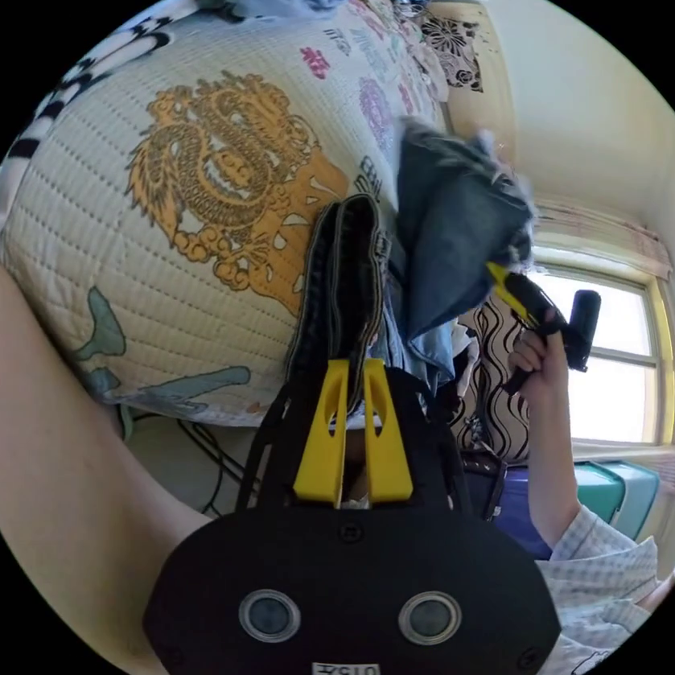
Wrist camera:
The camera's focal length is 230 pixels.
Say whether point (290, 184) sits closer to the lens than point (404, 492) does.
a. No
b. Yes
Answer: a. No
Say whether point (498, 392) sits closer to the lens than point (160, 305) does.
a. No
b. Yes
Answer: a. No
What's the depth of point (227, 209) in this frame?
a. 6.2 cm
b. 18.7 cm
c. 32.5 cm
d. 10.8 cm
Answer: d. 10.8 cm
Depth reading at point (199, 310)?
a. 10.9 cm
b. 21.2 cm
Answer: a. 10.9 cm
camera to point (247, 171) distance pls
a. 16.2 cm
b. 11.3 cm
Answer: b. 11.3 cm
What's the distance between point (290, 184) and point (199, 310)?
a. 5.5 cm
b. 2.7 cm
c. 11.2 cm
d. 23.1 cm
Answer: c. 11.2 cm
